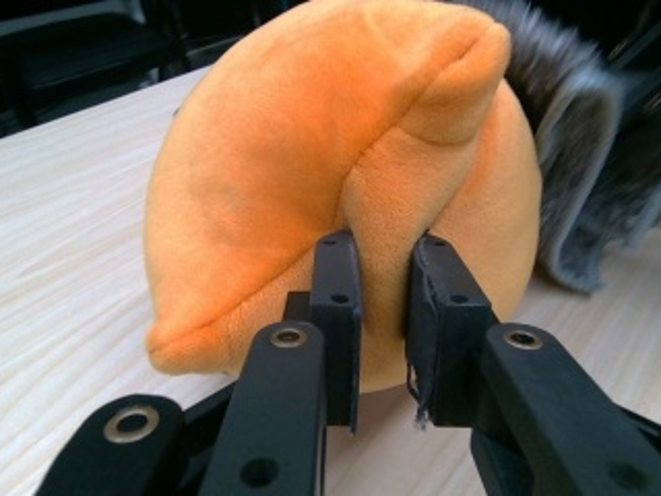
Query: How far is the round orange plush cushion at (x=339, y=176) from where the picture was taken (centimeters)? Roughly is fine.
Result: Somewhere near 10 centimeters.
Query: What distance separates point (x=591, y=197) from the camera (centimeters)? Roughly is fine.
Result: Maybe 18 centimeters.
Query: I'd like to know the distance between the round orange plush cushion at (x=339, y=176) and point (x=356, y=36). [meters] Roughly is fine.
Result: Approximately 0.03 meters.
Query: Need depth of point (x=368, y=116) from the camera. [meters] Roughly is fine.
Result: 0.09 meters or so.
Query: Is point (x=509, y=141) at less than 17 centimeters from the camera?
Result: yes
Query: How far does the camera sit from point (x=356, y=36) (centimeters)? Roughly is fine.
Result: Depth: 9 centimeters.
